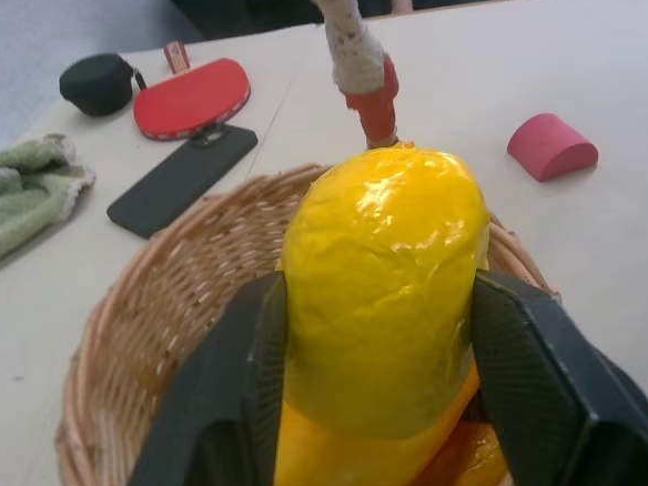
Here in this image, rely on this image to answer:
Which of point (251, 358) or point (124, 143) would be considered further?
point (124, 143)

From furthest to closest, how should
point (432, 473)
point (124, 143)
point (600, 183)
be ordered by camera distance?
point (124, 143), point (600, 183), point (432, 473)

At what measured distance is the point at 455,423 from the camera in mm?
148

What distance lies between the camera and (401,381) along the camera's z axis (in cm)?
9.0

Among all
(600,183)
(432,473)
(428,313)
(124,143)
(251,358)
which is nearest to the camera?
(251,358)

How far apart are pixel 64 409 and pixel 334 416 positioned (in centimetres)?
12.5

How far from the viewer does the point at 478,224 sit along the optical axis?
96 millimetres

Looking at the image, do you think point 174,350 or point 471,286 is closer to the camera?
point 471,286

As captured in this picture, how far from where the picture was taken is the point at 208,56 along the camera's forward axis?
0.645 meters

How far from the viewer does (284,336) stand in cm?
9.0

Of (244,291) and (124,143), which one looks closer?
(244,291)

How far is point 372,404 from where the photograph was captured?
93 millimetres

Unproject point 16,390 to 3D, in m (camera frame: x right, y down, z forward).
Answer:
(-0.216, 0.103, 0.301)

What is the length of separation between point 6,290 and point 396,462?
39.1cm

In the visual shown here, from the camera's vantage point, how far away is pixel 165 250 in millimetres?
216

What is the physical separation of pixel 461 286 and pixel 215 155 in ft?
1.288

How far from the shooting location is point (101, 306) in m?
0.200

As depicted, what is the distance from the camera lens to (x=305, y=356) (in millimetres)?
93

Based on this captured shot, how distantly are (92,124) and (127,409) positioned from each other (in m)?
0.487

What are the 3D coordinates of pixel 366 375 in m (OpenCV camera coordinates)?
(0.009, 0.027, 0.088)

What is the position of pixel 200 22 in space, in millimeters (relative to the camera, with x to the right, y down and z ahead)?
(-238, -424, 842)

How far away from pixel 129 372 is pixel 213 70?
475 millimetres

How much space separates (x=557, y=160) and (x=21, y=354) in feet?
1.392
